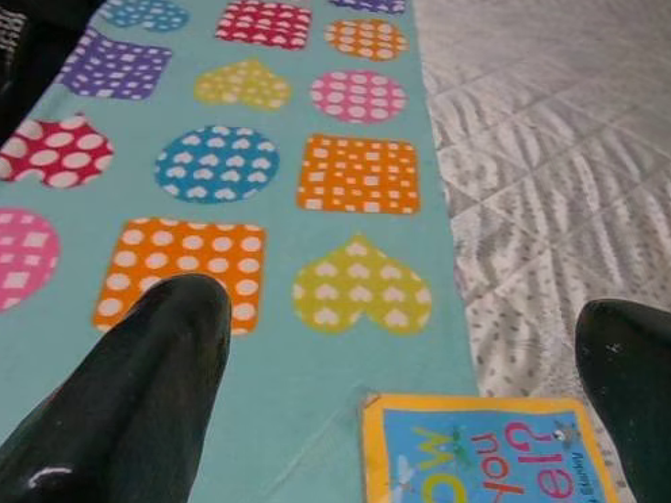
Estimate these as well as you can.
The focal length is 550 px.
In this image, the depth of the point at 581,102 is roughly 79.1cm.
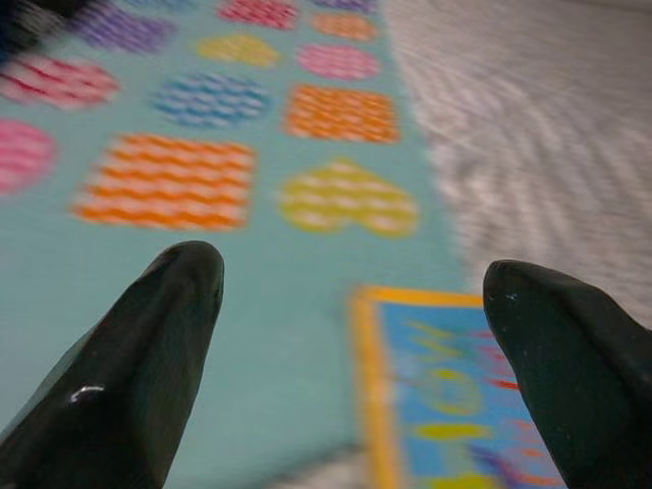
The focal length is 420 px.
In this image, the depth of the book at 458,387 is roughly 25.6cm.
